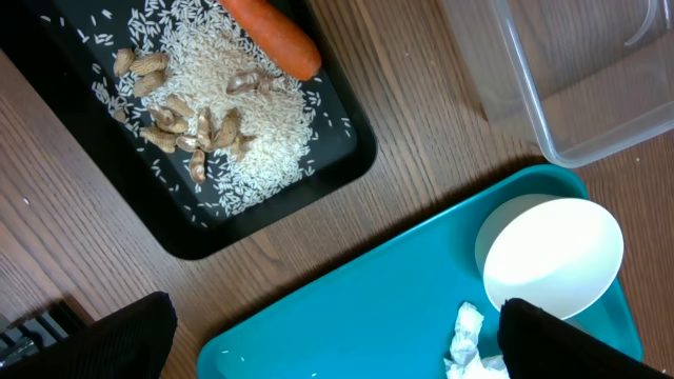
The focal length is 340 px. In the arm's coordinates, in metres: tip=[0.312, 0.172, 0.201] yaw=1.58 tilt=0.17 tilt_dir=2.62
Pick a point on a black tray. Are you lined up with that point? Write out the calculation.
Black tray: at (45, 48)
Spot straight below the gripper: (317, 155)
Offset right in the image ≈ -0.195 m
Offset up in the image ≈ 0.081 m
Image right, in the arm's axes = (cos(yaw), sin(yaw)) = (cos(1.58), sin(1.58)) = (-0.009, 1.000)
Image up, in the arm's axes = (-sin(yaw), cos(yaw)) = (-1.000, -0.009)
Move = offset right × image right + offset up × image up = -0.195 × (-0.009, 1.000) + 0.081 × (-1.000, -0.009) = (-0.079, -0.196) m
Target = tip + move = (0.312, 0.172) + (-0.079, -0.196) = (0.233, -0.024) m
Length of the move = √((-0.079)² + (-0.196)²) = 0.211 m
Lined up (within 0.02 m)? 0.211 ≥ 0.02, so no
